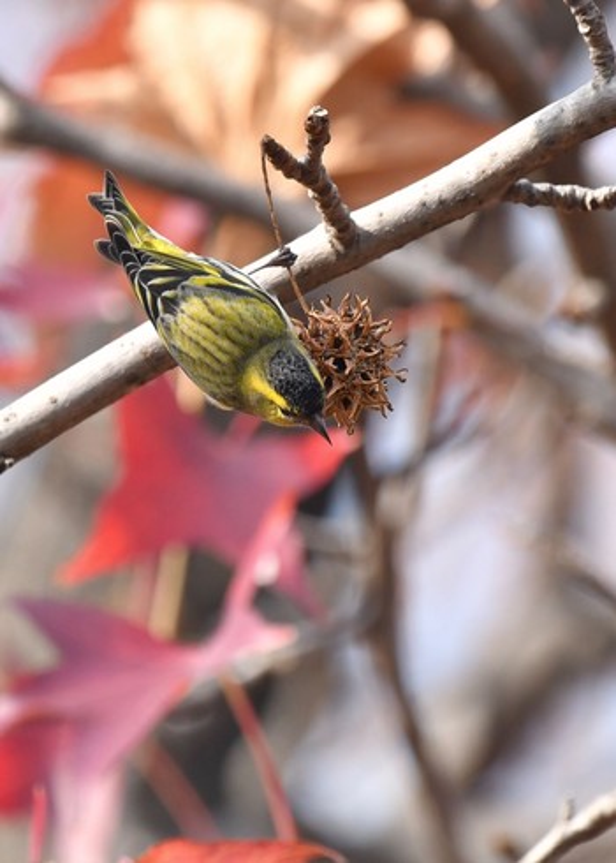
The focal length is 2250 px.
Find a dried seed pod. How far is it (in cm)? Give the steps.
Location: (351, 358)
Opposite edges: (330, 298), (352, 432)
Span in pixels = sqrt((352 - 330)^2 + (432 - 298)^2) = 136 px
True span ≈ 3.8 cm
Depth = focal length * true span / span in pixels = 2250 * 3.8 / 136 = 62.9 cm
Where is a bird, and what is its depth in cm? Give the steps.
Location: (215, 323)
Opposite edges: (88, 196), (328, 439)
Span in pixels = sqrt((328 - 88)^2 + (439 - 196)^2) = 342 px
True span ≈ 9.9 cm
Depth = focal length * true span / span in pixels = 2250 * 9.9 / 342 = 65.1 cm
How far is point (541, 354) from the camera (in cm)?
95.7
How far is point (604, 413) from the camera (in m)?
0.942
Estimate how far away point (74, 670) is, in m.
0.850
